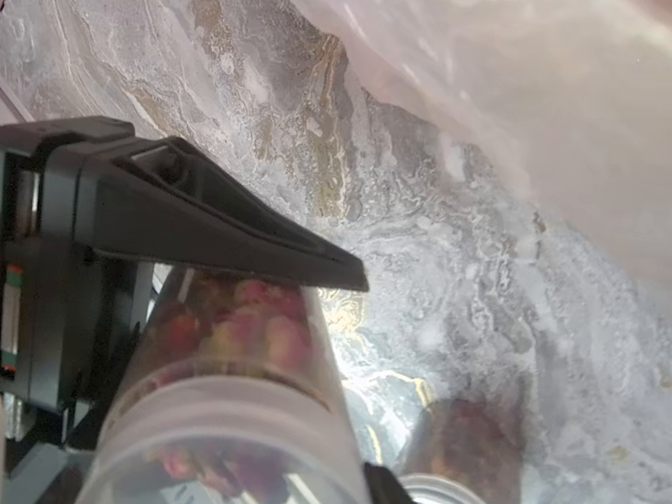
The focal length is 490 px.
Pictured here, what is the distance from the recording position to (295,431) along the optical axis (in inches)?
3.16

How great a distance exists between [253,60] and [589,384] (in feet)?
0.978

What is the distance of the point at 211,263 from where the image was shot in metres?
0.128

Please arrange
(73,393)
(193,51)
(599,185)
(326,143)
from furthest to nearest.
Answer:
(193,51) → (326,143) → (73,393) → (599,185)

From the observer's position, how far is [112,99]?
1.369 ft

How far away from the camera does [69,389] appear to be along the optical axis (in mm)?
131

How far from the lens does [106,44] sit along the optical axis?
415 millimetres

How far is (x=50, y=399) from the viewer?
125 mm

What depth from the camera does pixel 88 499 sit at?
0.071 metres

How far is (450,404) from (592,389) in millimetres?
76

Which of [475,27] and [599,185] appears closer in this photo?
[475,27]

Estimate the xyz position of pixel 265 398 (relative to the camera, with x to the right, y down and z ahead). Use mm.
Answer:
(-13, 23, 84)

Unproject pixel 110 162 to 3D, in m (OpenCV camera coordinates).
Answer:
(-0.057, -0.021, 0.114)

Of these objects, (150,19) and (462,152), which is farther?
(150,19)

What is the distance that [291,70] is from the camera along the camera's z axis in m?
0.367

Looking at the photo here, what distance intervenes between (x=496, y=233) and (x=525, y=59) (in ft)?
0.856

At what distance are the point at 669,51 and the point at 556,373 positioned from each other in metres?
0.289

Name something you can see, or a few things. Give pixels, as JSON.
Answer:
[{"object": "clear bag", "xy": [576, 55]}]
